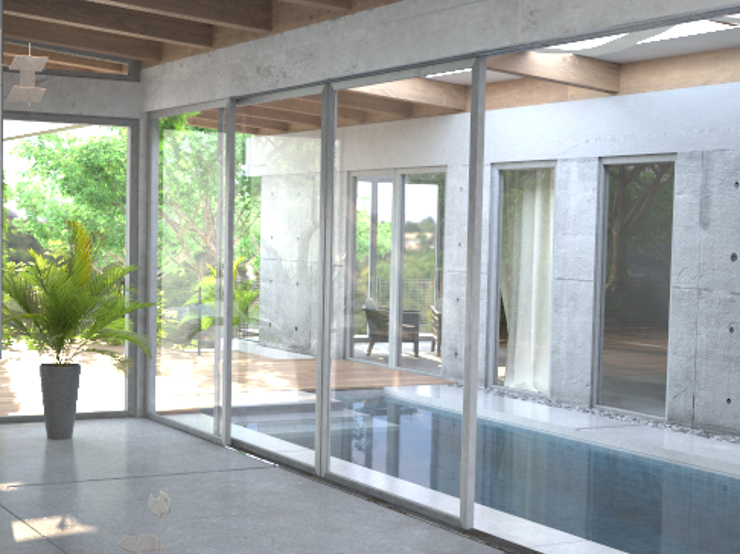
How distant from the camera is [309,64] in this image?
9.25 metres

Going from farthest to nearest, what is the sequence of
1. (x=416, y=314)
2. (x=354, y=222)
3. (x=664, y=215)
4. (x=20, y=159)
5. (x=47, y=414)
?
(x=664, y=215) → (x=20, y=159) → (x=47, y=414) → (x=354, y=222) → (x=416, y=314)

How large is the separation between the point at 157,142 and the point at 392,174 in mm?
3938

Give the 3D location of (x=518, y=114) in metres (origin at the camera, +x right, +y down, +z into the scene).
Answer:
(1.57, -1.72, 14.39)

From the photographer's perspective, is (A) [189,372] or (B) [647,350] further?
(B) [647,350]

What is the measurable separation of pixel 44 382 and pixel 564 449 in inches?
169

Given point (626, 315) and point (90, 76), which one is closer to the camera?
point (90, 76)

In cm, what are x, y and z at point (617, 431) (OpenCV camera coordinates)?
(217, 136, 1183)

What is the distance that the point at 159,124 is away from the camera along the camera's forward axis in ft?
39.0

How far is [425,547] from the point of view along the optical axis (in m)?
7.38

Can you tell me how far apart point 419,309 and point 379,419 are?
863 mm

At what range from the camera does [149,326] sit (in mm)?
12098

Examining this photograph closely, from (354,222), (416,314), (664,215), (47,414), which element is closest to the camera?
(416,314)

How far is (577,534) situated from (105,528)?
278 centimetres

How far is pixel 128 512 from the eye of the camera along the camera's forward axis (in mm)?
8115

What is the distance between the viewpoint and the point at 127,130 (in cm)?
1209

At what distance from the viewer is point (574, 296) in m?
13.5

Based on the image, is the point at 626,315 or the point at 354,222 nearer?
the point at 354,222

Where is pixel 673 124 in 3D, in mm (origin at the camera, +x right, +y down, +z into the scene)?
(2757, -1386, 12314)

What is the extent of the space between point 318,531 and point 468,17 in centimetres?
303

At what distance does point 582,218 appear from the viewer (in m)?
13.4

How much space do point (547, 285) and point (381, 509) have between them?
611 centimetres

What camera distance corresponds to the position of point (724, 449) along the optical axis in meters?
10.9
